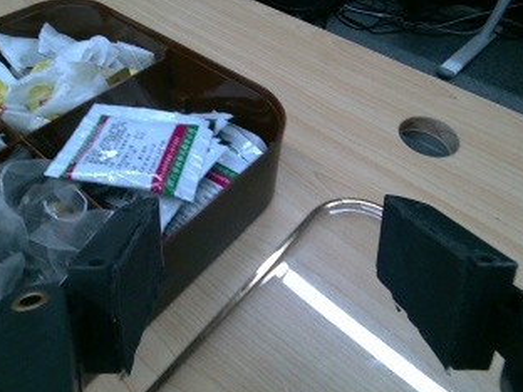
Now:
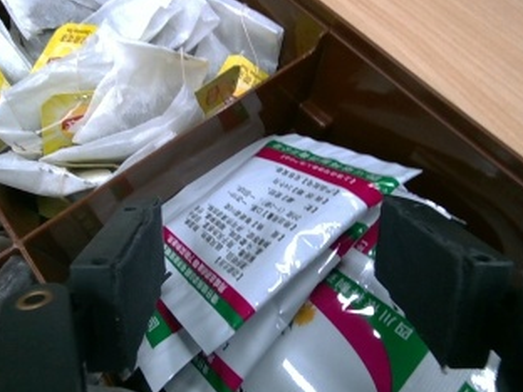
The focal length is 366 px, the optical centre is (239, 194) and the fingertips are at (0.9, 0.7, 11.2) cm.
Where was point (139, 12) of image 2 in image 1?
[77, 51]
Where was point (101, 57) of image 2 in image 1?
[58, 70]
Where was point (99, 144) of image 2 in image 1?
[58, 104]
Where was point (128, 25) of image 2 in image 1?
[71, 57]
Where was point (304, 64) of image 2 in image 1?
[160, 64]
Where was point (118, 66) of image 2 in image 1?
[66, 73]
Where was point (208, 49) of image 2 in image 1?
[116, 66]
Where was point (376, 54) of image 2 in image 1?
[195, 55]
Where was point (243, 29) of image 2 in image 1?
[133, 56]
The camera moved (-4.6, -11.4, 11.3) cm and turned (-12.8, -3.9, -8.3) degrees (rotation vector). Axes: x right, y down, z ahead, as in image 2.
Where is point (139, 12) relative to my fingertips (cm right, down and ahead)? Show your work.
Match in image 1: (77, 51)
Lens distortion: small
Without the rotation = (77, 51) rotated by (12.8, 3.9, 8.3) degrees = (118, -72)
Disparity in y = -72 - 12 = -84 px
Pixels from centre = -72 - 194 = -266 px
Depth = (focal length · move down - pixels from centre · move ahead) / disparity = (366 · (-11.4) - (-266) · 11.3) / (-84) = (-4172.4 - (-3005.8)) / (-84) = -1166.6 / (-84) = 13.9 cm
Right of the camera = (x - centre x) · depth / focal length = (139 - 239) · 13.9 / 366 = -3.8 cm
Down from the camera = (y - centre y) · depth / focal length = (12 - 194) · 13.9 / 366 = -6.9 cm
Offset = (right, down, depth) - fingertips = (-3.8, -6.9, 13.9) - (0.9, 0.7, 11.2) = (-4.7, -7.6, 2.7) cm
Is that point where the fingertips would close? no
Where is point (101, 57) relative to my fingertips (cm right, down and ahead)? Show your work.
Match in image 1: (58, 70)
Lens distortion: small
Without the rotation = (58, 70) rotated by (12.8, 3.9, 8.3) degrees = (96, -51)
Disparity in y = -51 - 57 = -108 px
Pixels from centre = -51 - 194 = -245 px
Depth = (focal length · move down - pixels from centre · move ahead) / disparity = (366 · (-11.4) - (-245) · 11.3) / (-108) = (-4172.4 - (-2768.5)) / (-108) = -1403.9 / (-108) = 13.0 cm
Right of the camera = (x - centre x) · depth / focal length = (101 - 239) · 13.0 / 366 = -4.9 cm
Down from the camera = (y - centre y) · depth / focal length = (57 - 194) · 13.0 / 366 = -4.9 cm
Offset = (right, down, depth) - fingertips = (-4.9, -4.9, 13.0) - (0.9, 0.7, 11.2) = (-5.8, -5.6, 1.8) cm
Is that point where the fingertips would close? no
